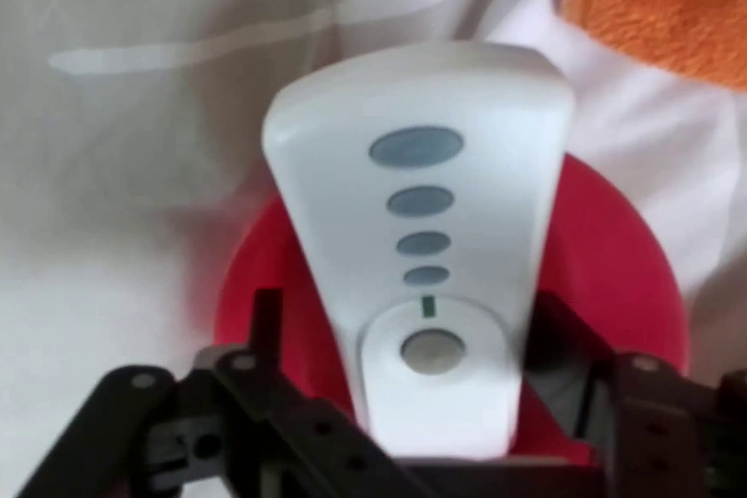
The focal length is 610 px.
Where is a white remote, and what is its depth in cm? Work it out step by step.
Location: (416, 198)
Edge pixels: (291, 221), (538, 266)
Size in pixels = √((538 - 291)² + (266 - 221)²) = 251 px
True size ≈ 5.3 cm
Distance = focal length × true size / size in pixels = 610 × 5.3 / 251 = 12.9 cm
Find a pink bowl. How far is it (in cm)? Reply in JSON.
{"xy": [626, 264], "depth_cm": 15.5}
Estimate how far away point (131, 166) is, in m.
0.15
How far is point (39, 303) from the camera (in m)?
0.17
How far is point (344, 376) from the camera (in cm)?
17.4
